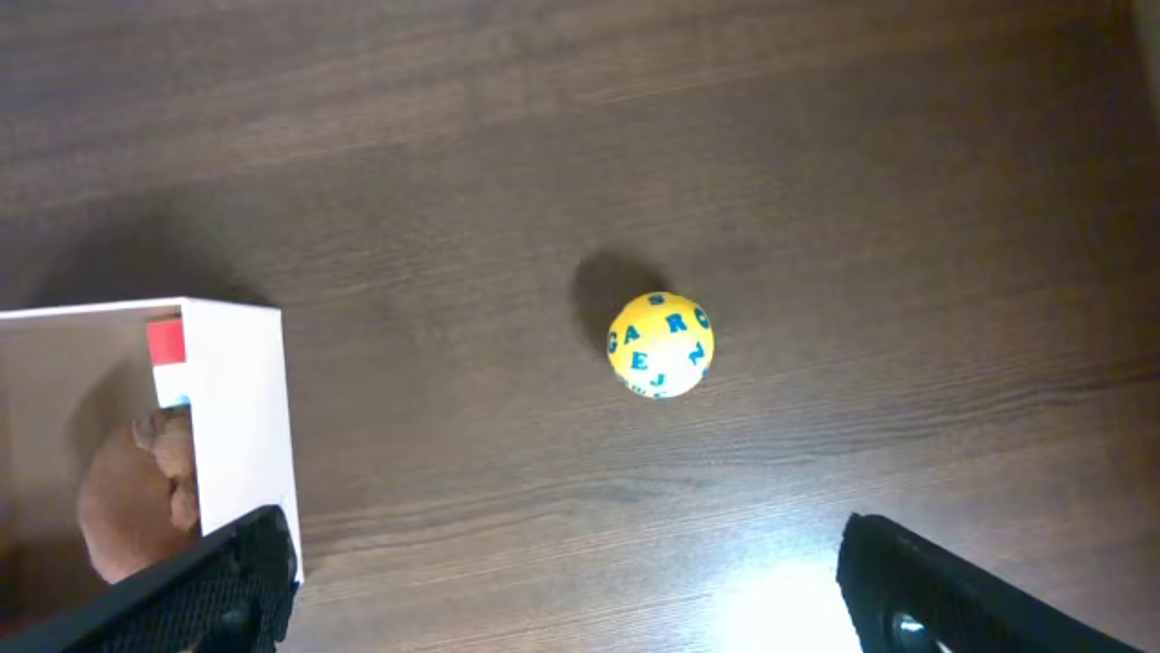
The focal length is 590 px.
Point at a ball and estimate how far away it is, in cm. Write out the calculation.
Pixel: (662, 329)
Endpoints: (660, 292), (660, 398)
Size in the image = 398 - 292 = 106 px
True size: about 6.3 cm
Distance from the camera = focal length * true size / size in the image = 590 * 6.3 / 106 = 35.1 cm
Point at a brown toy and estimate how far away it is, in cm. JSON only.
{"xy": [138, 517], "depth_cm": 32.8}
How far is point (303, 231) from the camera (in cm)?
40.1
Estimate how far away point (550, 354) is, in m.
0.404
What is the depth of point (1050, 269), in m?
0.420
